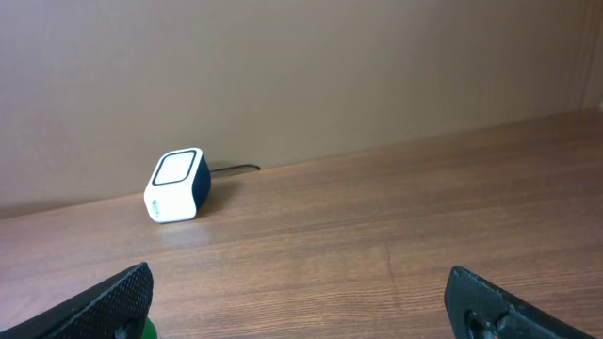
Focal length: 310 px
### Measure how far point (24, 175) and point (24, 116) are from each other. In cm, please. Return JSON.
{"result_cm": 14.9}

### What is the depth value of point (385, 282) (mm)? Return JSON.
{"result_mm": 319}

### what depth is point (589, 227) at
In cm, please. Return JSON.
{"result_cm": 32.7}

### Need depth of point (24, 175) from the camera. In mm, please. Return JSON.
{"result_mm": 674}

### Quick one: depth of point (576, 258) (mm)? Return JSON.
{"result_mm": 296}

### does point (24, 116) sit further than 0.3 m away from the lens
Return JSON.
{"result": true}

